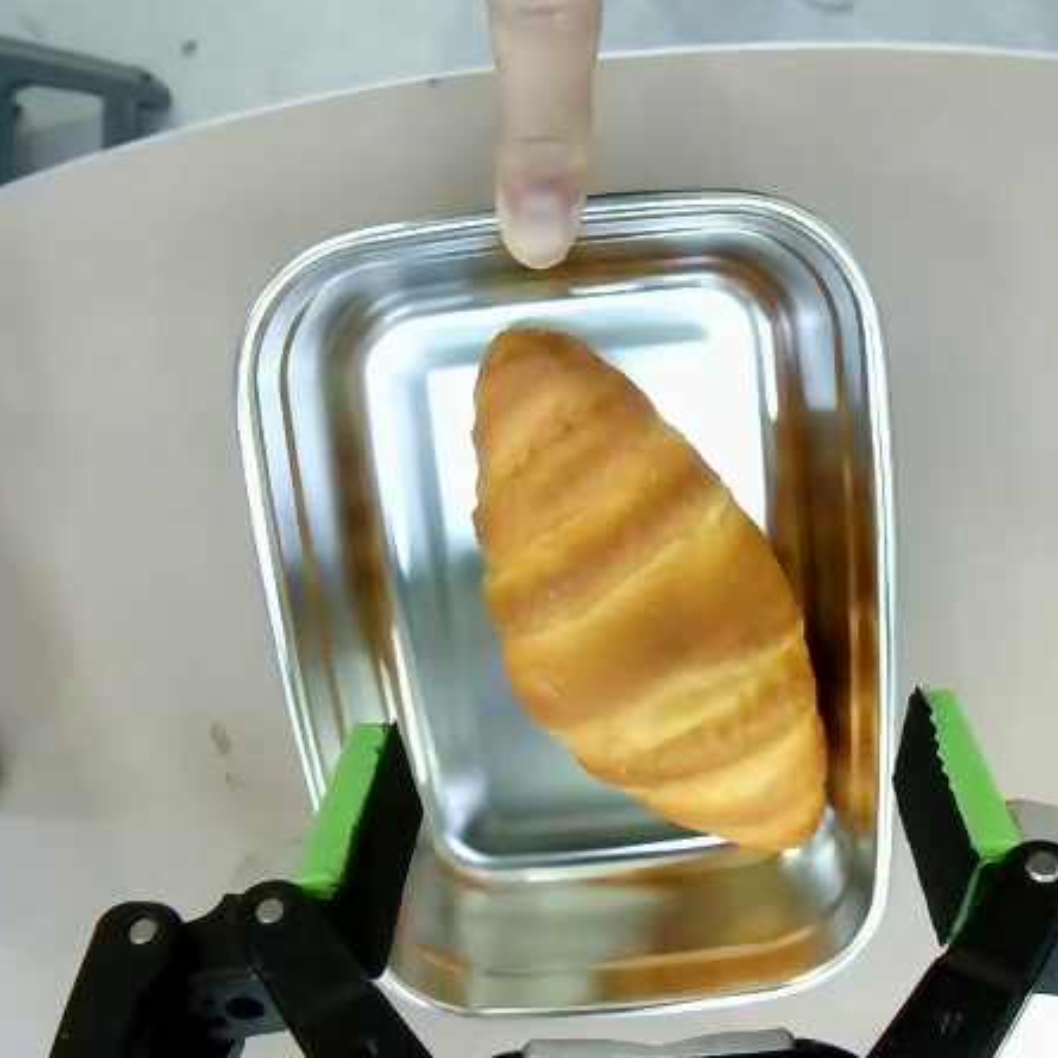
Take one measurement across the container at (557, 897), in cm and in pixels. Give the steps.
Real size ≈ 12.7 cm
Opposite edges: (277, 644), (889, 572)
Size in the image = sqrt((889 - 277)^2 + (644 - 572)^2) = 616 px
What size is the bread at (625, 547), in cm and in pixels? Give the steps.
Real size ≈ 12.2 cm
Opposite edges: (562, 334), (709, 831)
Size in the image = sqrt((709 - 562)^2 + (831 - 334)^2) = 518 px
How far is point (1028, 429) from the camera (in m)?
0.22
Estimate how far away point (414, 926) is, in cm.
20.6
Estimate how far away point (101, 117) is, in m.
0.97
